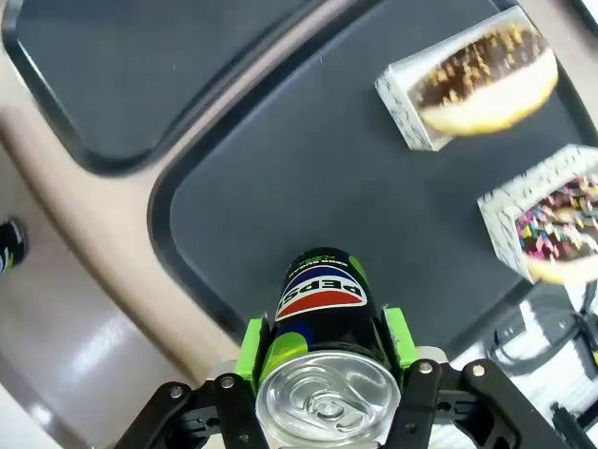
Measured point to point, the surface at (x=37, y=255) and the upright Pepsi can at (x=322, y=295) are 292mm apart.
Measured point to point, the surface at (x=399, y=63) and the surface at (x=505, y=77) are 99mm apart.
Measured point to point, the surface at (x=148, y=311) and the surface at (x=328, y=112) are 219mm apart.
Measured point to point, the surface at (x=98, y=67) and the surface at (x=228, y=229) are 172mm apart.
